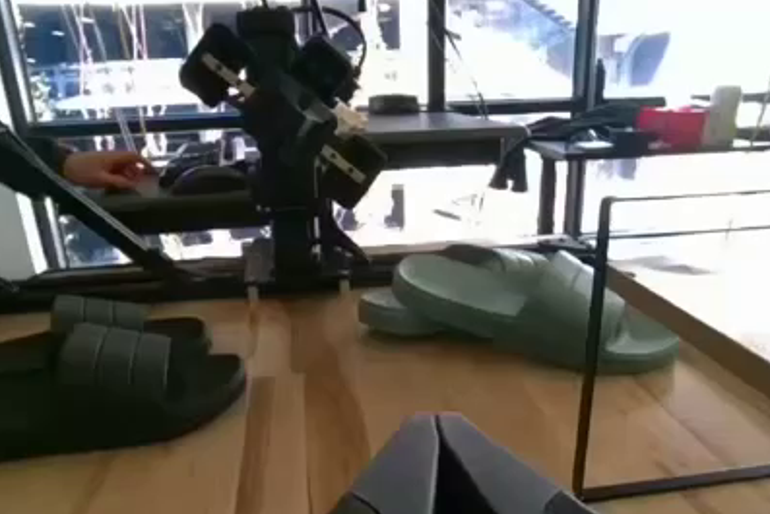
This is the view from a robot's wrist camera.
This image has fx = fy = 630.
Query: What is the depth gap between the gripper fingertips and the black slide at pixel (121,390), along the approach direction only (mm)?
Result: Roughly 303mm ahead of the tips.
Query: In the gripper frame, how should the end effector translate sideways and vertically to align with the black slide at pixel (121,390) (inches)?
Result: The gripper should go 7.6in left and 5.5in down.
